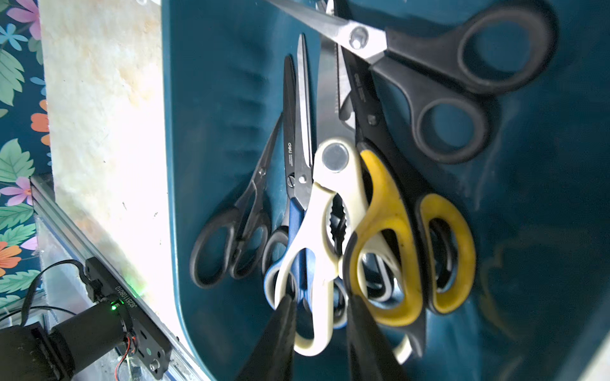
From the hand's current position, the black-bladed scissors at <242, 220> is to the left.
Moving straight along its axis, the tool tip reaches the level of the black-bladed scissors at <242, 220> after 5.9 centimetres.
